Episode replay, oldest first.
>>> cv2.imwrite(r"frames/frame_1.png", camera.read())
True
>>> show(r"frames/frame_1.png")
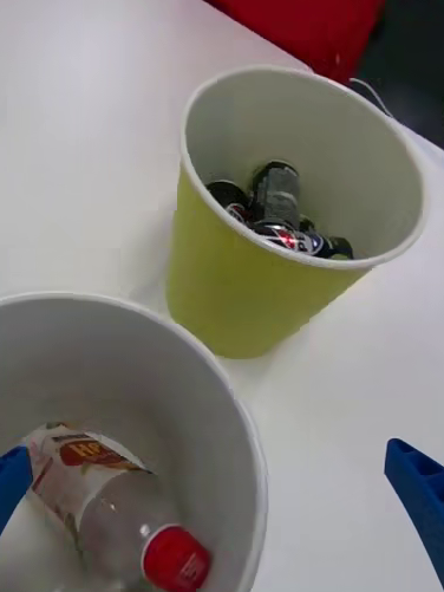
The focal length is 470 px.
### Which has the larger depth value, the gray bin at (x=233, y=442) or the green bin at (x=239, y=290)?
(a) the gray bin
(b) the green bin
b

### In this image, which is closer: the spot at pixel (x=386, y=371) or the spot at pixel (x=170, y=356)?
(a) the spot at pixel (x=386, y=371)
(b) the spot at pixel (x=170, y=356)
b

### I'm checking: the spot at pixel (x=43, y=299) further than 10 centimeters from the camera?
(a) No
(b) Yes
b

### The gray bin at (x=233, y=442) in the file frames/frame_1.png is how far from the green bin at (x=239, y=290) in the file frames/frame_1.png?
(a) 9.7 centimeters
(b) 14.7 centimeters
b

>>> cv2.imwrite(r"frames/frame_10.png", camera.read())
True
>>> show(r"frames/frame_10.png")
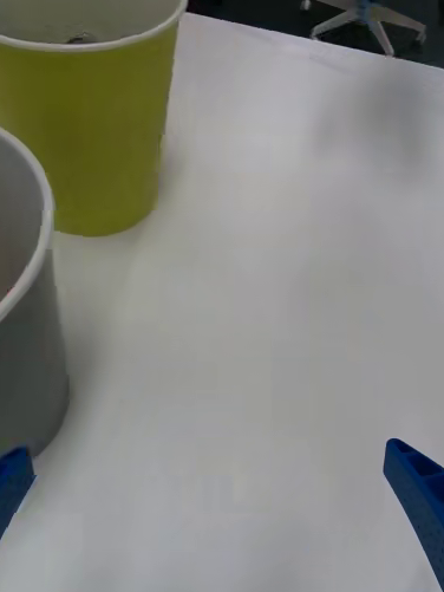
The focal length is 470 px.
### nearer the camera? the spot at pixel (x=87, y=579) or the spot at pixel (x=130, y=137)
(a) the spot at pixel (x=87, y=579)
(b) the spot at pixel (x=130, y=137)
a

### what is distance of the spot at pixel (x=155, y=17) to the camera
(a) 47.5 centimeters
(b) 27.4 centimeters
a

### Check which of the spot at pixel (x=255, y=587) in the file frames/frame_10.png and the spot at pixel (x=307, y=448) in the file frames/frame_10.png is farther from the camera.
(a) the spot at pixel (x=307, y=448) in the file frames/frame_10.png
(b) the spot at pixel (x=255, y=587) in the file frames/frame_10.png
a

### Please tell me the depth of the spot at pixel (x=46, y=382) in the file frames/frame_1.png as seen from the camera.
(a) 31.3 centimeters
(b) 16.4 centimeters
a

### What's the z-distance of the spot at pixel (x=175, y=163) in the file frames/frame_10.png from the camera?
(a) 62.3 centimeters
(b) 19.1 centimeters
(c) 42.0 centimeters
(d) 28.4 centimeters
a

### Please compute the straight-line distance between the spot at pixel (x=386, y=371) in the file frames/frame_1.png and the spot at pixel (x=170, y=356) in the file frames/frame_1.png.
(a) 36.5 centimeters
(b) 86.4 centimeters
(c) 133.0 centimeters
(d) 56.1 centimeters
a

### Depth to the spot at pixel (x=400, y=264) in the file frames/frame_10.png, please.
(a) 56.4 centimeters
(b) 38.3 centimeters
a

